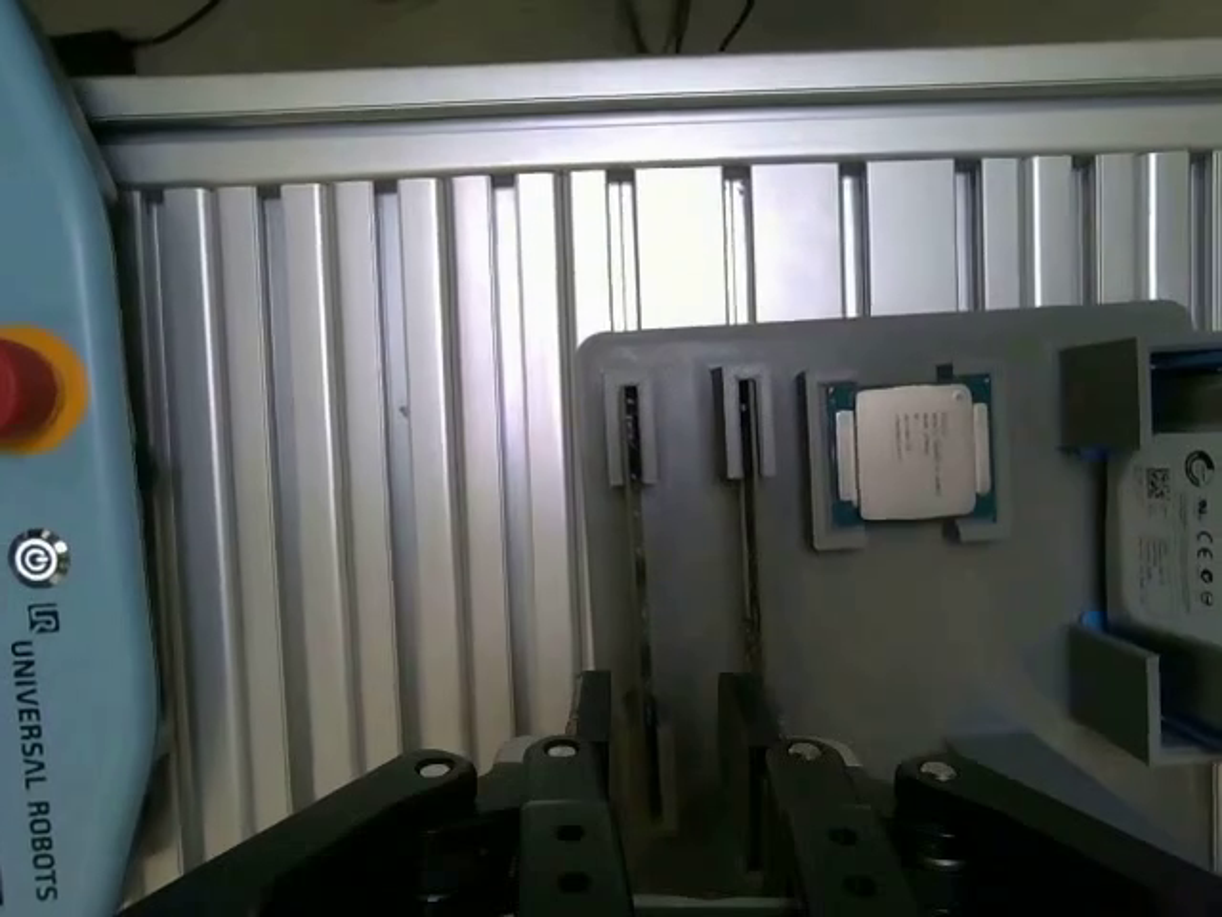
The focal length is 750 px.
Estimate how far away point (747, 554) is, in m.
0.245
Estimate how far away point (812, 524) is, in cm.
25.1
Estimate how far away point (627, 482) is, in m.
0.226
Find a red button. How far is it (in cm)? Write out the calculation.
Pixel: (27, 377)
Endpoints: (29, 348), (29, 434)
Size in pixels = 434 − 348 = 86 px
Real size ≈ 2.4 cm
Distance from the camera = focal length × real size ÷ size in pixels = 750 × 2.4 ÷ 86 = 20.9 cm
